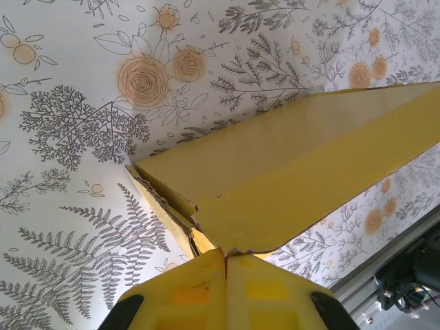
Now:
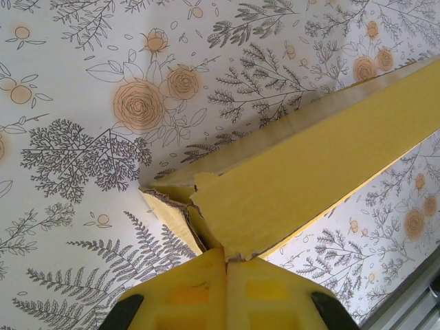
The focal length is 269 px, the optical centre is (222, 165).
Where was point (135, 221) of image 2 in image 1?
[127, 193]
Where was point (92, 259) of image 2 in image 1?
[83, 225]
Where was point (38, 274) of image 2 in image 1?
[29, 234]
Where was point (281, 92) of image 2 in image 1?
[280, 87]
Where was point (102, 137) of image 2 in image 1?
[103, 109]
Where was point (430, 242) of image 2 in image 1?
[382, 238]
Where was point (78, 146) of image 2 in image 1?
[79, 115]
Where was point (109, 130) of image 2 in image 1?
[111, 103]
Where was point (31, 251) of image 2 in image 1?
[24, 212]
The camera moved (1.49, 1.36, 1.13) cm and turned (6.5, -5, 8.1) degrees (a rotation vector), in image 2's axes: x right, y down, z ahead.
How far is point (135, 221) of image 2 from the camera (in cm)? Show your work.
Same point in image 1: (127, 193)
Lens distortion: small
Without the rotation = (127, 193) rotated by (-6.5, 5, -8.1) degrees = (158, 235)
Shift in x = 158 - 135 = 23 px
Pixels from centre = 158 - 222 = -64 px
Depth = (focal length * move right - pixels from centre * move ahead) / shift = (269 * 1.49 - (-64) * 1.13) / 23 = (400.81 - (-72.32)) / 23 = 473.13 / 23 = 20.6 cm
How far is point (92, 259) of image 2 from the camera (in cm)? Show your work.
Same point in image 1: (83, 225)
Lens distortion: small
Without the rotation = (83, 225) rotated by (-6.5, 5, -8.1) degrees = (119, 272)
Shift in x = 119 - 92 = 27 px
Pixels from centre = 119 - 222 = -103 px
Depth = (focal length * move right - pixels from centre * move ahead) / shift = (269 * 1.49 - (-103) * 1.13) / 27 = (400.81 - (-116.39)) / 27 = 517.2 / 27 = 19.2 cm
